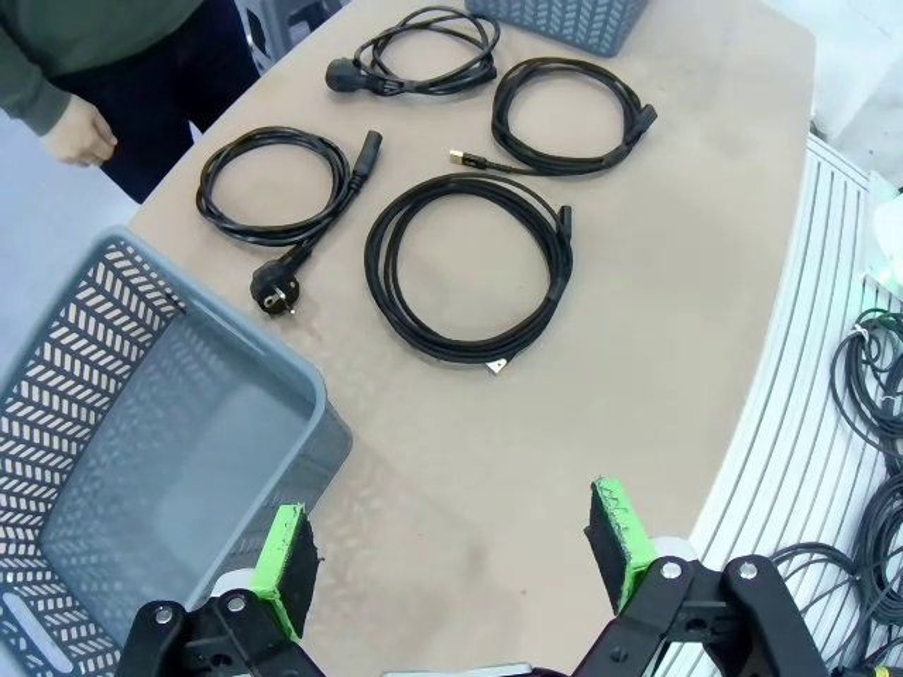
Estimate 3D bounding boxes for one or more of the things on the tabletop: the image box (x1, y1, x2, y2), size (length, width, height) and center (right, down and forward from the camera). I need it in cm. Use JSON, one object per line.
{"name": "black power cord", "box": [196, 127, 382, 316], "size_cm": [18.8, 18.4, 3.0], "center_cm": [-17.9, -12.6, 42.9]}
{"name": "coiled black cable", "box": [196, 127, 363, 247], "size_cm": [16.4, 14.2, 1.7], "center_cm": [-16.7, -14.6, 44.4]}
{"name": "black power cord", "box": [364, 172, 573, 374], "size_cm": [18.0, 16.3, 1.9], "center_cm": [1.6, -6.8, 41.4]}
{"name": "black power cord", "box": [450, 58, 657, 176], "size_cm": [19.3, 15.7, 2.7], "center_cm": [11.2, -21.7, 46.2]}

